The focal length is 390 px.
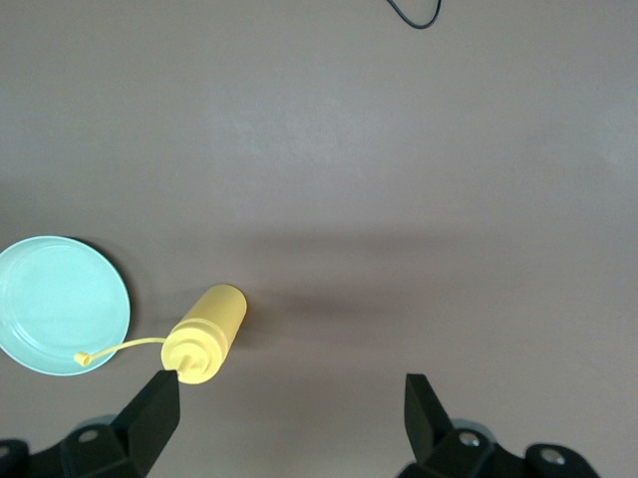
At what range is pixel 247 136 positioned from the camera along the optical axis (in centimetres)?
51.0

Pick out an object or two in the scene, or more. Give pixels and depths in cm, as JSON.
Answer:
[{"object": "yellow squeeze bottle", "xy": [207, 334], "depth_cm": 39.0}, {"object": "mint green plate", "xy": [61, 304], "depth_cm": 53.9}]

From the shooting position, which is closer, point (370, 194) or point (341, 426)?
point (370, 194)

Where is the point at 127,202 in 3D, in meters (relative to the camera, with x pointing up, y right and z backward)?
(0.052, -0.265, -0.524)

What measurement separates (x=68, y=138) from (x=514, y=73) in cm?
59.6

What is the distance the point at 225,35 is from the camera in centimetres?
48.9

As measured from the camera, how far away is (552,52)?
1.627ft

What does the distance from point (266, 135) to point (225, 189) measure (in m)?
0.09

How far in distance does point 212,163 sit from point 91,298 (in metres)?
0.26

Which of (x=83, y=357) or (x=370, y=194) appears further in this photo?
(x=370, y=194)

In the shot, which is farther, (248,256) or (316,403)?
(316,403)

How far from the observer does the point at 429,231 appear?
53.3 centimetres

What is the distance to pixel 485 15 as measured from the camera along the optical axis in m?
0.49

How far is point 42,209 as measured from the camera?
524 millimetres

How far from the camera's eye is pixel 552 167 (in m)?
0.52

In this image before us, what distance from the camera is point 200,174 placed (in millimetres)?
518

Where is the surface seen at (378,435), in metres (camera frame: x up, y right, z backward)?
(-0.297, 0.086, -0.585)

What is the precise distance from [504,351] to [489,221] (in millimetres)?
195
